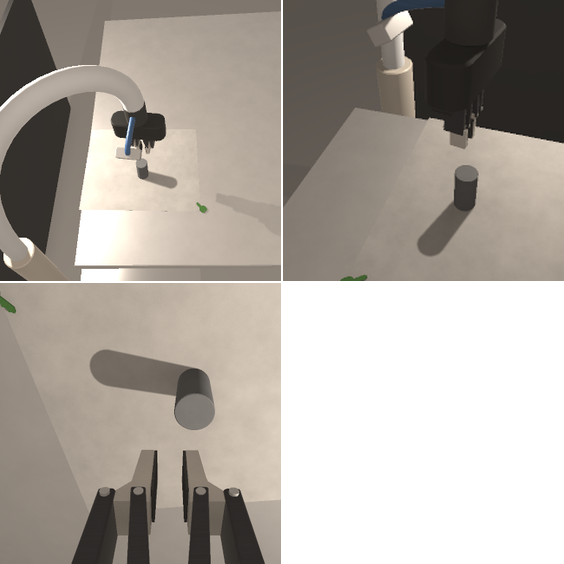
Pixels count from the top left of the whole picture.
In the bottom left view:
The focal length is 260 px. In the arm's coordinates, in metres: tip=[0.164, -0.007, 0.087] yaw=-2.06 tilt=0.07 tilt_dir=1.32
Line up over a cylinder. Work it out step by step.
Cylinder: pixel (194, 400)
Where the gripper would land: (176, 408)
Gap right in the picture ≈ 0.015 m
Gap up in the picture ≈ 0.008 m
Picture right, in the arm's axes = (cos(yaw), sin(yaw)) = (cos(-2.06), sin(-2.06)) = (-0.470, -0.883)
Picture up, in the arm's axes = (-sin(yaw), cos(yaw)) = (0.883, -0.470)
Move = gap right · picture right + gap up · picture up = 0.015 · (-0.470, -0.883) + 0.008 · (0.883, -0.470) = (0.000, -0.017) m
New position = tip + move = (0.164, -0.007) + (0.000, -0.017) = (0.164, -0.024) m
Length of the move = √(0.000² + (-0.017)²) = 0.017 m
Already lined up (within 0.02 m)? 0.017 < 0.02, so yes
